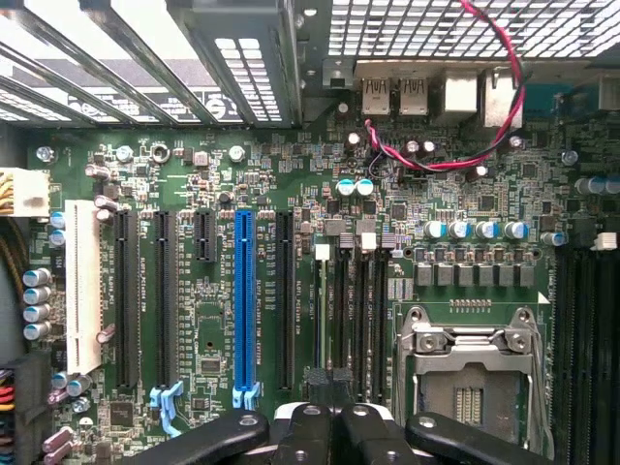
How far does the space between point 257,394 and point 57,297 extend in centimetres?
11.6

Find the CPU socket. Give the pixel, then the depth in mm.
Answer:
[472,373], 195 mm

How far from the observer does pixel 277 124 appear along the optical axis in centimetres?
18.8

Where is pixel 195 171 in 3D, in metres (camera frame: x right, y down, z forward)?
(-0.059, -0.034, 0.197)

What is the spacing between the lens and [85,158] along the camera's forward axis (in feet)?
0.645

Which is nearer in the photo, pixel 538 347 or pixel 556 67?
pixel 556 67

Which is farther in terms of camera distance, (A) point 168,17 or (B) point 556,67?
(B) point 556,67

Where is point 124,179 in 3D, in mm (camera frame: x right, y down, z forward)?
(-96, -30, 197)

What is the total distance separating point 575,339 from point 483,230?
0.252 feet

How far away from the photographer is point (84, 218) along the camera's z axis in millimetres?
187

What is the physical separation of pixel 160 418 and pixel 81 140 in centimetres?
15.1

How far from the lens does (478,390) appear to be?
19.6 centimetres

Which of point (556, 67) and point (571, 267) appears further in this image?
point (571, 267)

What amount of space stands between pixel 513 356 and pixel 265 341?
126mm

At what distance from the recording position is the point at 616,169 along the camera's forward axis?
195mm

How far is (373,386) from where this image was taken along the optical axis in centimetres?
19.7

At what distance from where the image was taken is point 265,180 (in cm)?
19.6

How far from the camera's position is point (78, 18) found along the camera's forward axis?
9.6cm
